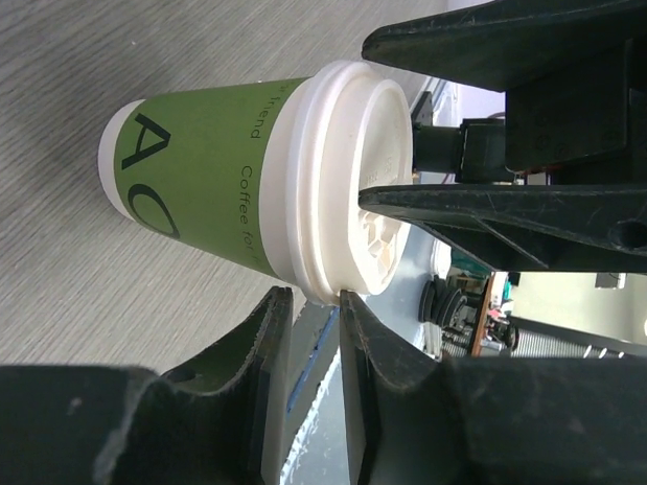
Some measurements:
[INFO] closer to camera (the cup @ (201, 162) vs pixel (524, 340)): cup @ (201, 162)
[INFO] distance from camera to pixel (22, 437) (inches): 1.2
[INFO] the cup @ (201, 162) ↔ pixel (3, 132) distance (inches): 2.9
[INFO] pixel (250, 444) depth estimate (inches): 2.5
